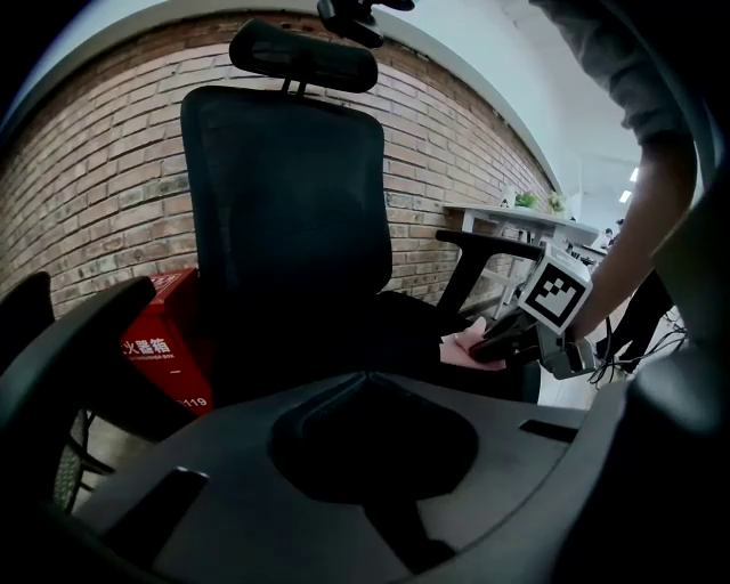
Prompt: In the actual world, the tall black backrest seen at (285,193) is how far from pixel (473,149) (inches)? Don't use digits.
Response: Forty inches.

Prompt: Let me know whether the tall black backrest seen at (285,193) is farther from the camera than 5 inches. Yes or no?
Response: Yes.

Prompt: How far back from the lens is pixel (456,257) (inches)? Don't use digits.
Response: Thirty-five inches.

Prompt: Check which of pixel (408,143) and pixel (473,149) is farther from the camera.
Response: Pixel (473,149).

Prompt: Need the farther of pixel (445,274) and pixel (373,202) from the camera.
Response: Pixel (445,274).

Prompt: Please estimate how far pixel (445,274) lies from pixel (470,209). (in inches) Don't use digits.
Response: Fifteen inches.

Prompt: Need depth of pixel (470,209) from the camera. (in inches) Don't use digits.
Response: Twenty-four inches.

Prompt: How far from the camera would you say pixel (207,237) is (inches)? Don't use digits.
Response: Nine inches.

